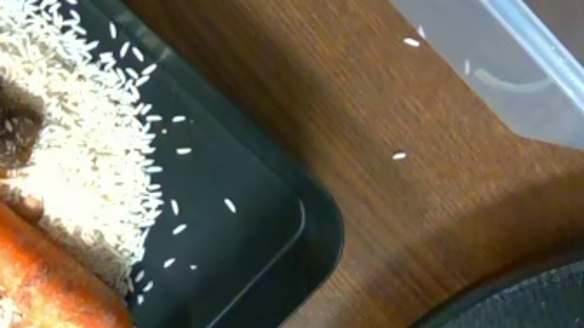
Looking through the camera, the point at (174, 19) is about 24.1 centimeters away.
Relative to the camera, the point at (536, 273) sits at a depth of 25.9 centimeters.
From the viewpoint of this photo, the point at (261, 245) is 25.1 centimeters away.
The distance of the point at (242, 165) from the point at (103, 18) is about 8.6 centimeters.
